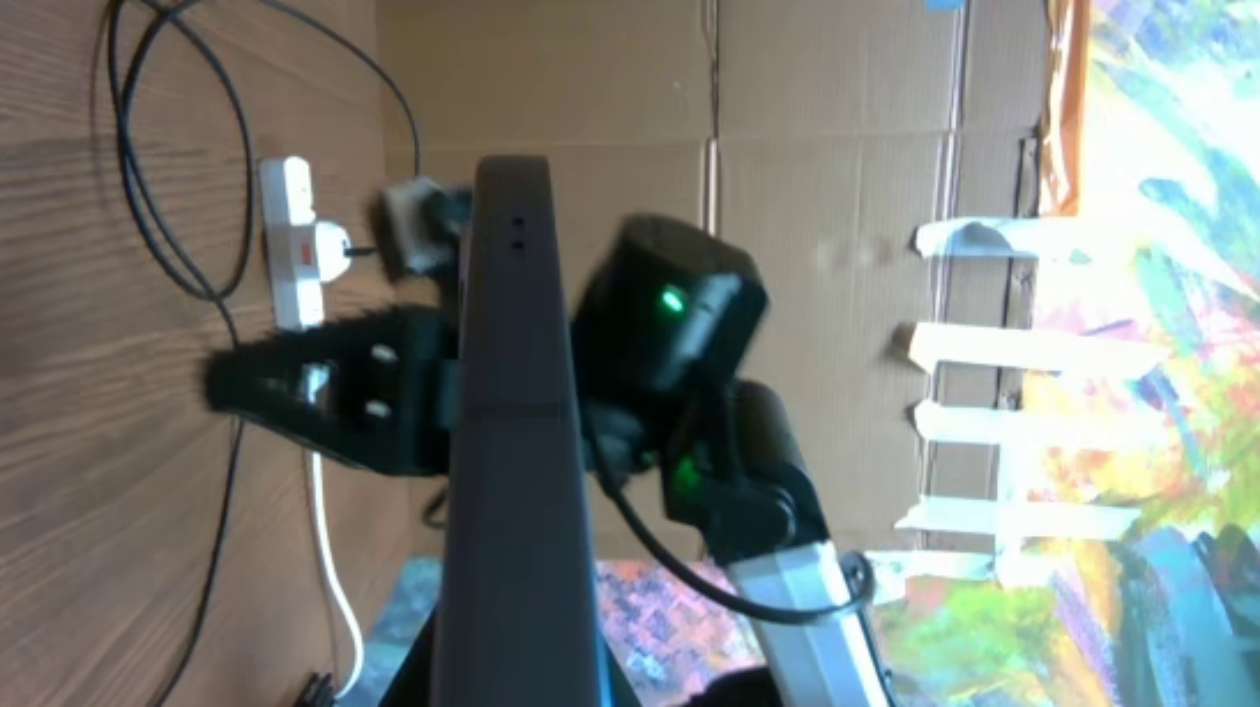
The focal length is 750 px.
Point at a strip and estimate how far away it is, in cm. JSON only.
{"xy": [1063, 353], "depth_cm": 100.5}
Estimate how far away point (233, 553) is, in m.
0.57
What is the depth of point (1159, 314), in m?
0.99
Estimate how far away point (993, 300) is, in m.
0.99
